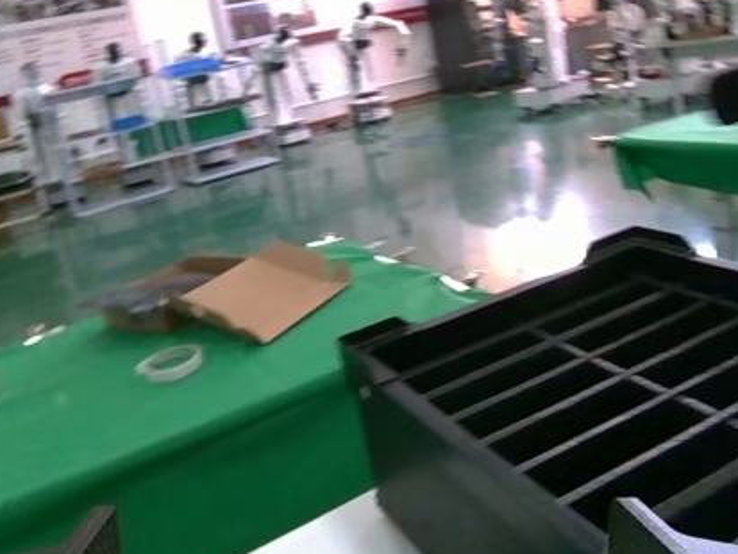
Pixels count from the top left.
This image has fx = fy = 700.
Distance from camera: which is greater, pixel (174, 293) or pixel (376, 134)? pixel (376, 134)
Distance from camera: which is greater, pixel (488, 318) or pixel (549, 517)? pixel (488, 318)
Tell me the distance from the viewpoint to pixel (254, 356). 102.1 cm from the camera.
